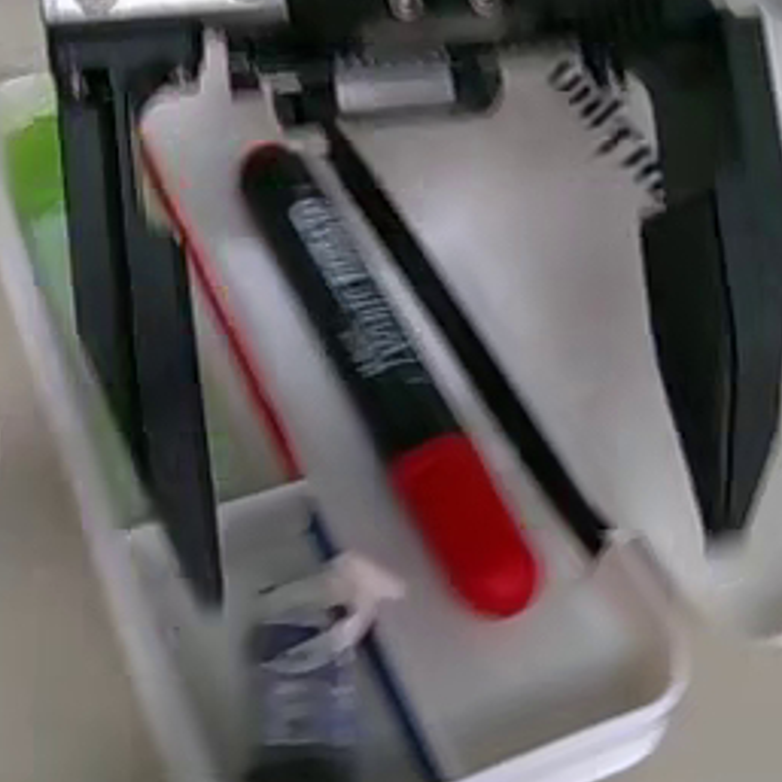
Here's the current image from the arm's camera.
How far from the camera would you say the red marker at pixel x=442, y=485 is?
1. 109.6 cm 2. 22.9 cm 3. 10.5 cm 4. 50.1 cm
2. 22.9 cm
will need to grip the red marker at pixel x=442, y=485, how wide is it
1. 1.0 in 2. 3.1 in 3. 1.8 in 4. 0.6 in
4. 0.6 in
